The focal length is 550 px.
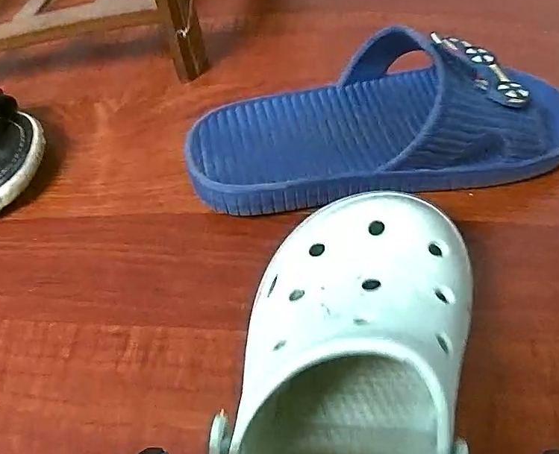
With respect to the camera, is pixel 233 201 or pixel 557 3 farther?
pixel 557 3

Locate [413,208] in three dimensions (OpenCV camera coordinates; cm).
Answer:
(4.9, -0.8, 20.4)

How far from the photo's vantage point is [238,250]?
0.843 feet

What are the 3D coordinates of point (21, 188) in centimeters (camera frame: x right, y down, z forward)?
(-14.5, -2.6, 28.9)

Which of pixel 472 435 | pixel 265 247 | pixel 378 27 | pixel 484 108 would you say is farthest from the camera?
pixel 378 27

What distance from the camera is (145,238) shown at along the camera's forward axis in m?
0.270

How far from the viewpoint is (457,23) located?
355 mm

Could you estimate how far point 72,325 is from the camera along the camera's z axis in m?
0.246

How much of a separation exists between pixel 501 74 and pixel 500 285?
0.099m

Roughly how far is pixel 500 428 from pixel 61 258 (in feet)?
0.727

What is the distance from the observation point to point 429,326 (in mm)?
170

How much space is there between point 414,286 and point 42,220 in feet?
0.685

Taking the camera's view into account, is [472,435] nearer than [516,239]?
Yes

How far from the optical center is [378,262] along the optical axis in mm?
192

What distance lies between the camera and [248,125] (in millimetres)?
270

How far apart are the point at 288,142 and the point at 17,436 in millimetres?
183

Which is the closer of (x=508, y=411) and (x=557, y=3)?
(x=508, y=411)

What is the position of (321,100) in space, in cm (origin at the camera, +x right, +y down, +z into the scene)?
(2.0, -6.5, 28.1)

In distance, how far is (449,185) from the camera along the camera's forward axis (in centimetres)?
25.7

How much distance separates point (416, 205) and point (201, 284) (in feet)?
0.335

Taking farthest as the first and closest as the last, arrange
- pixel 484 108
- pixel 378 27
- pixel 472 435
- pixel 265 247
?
pixel 378 27 > pixel 265 247 > pixel 484 108 > pixel 472 435

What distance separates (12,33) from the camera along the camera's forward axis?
33.0cm

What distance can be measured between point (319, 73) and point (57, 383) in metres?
0.228
